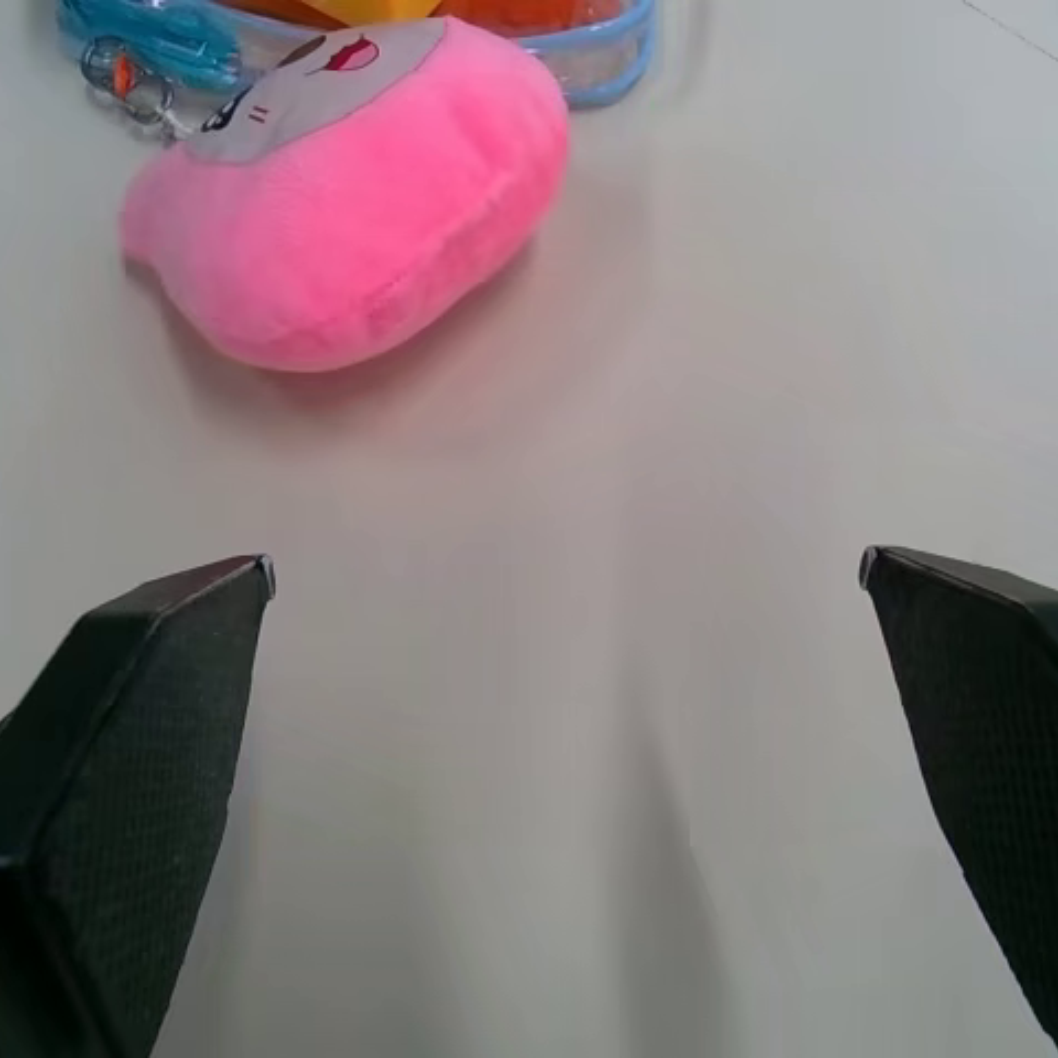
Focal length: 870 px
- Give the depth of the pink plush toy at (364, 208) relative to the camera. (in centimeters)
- 16.9 centimeters.
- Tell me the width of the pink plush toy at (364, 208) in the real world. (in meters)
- 0.062 meters.
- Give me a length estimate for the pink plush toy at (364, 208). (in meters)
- 0.097 meters.
